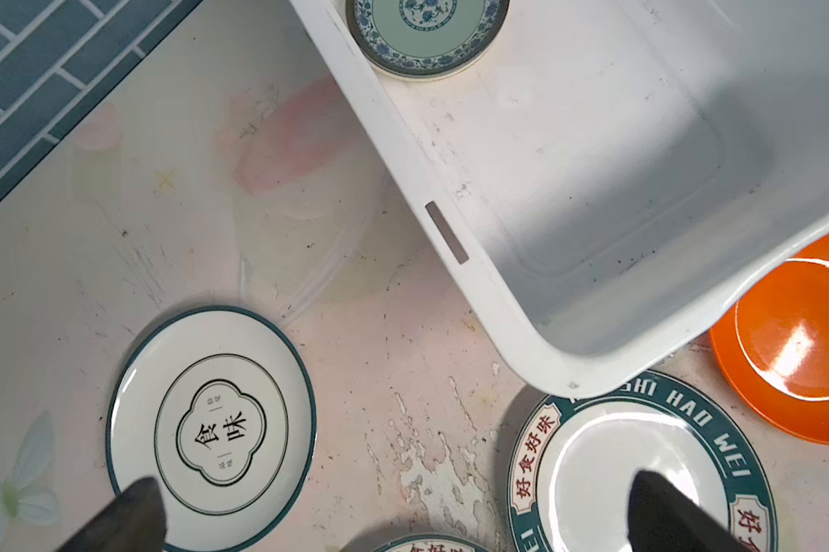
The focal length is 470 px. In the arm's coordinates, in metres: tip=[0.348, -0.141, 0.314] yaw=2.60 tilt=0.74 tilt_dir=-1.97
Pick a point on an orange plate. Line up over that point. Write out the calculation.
Orange plate: at (827, 348)
Where the gripper would land: (435, 395)
Gap right in the image ≈ 0.297 m
Gap up in the image ≈ 0.033 m
Image right, in the arm's axes = (cos(yaw), sin(yaw)) = (cos(2.60), sin(2.60)) = (-0.857, 0.516)
Image up, in the arm's axes = (-sin(yaw), cos(yaw)) = (-0.516, -0.857)
Move = gap right * image right + gap up * image up = 0.297 * (-0.857, 0.516) + 0.033 * (-0.516, -0.857) = (-0.272, 0.125) m
Goal = tip + move = (0.348, -0.141) + (-0.272, 0.125) = (0.076, -0.016) m
Distance to move = sqrt((-0.272)^2 + 0.125^2) = 0.299 m
Lined up to begin with (within 0.02 m)? 0.299 >= 0.02, so no
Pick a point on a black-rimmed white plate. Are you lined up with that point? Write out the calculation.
Black-rimmed white plate: at (212, 424)
Where the gripper would land: (435, 395)
Gap right in the image ≈ -0.187 m
Gap up in the image ≈ -0.020 m
Image right, in the arm's axes = (cos(yaw), sin(yaw)) = (cos(2.60), sin(2.60)) = (-0.857, 0.516)
Image up, in the arm's axes = (-sin(yaw), cos(yaw)) = (-0.516, -0.857)
Move = gap right * image right + gap up * image up = -0.187 * (-0.857, 0.516) + (-0.020) * (-0.516, -0.857) = (0.171, -0.079) m
Goal = tip + move = (0.348, -0.141) + (0.171, -0.079) = (0.519, -0.220) m
Distance to move = sqrt(0.171^2 + (-0.079)^2) = 0.188 m
Lined up (within 0.02 m)? 0.188 >= 0.02, so no
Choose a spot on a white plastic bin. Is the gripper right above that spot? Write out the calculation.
White plastic bin: at (747, 64)
Where the gripper would land: (435, 395)
Gap right in the image ≈ 0.259 m
Gap up in the image ≈ 0.239 m
Image right, in the arm's axes = (cos(yaw), sin(yaw)) = (cos(2.60), sin(2.60)) = (-0.857, 0.516)
Image up, in the arm's axes = (-sin(yaw), cos(yaw)) = (-0.516, -0.857)
Move = gap right * image right + gap up * image up = 0.259 * (-0.857, 0.516) + 0.239 * (-0.516, -0.857) = (-0.345, -0.071) m
Goal = tip + move = (0.348, -0.141) + (-0.345, -0.071) = (0.003, -0.212) m
Distance to move = sqrt((-0.345)^2 + (-0.071)^2) = 0.352 m
Lined up (within 0.02 m)? 0.352 >= 0.02, so no
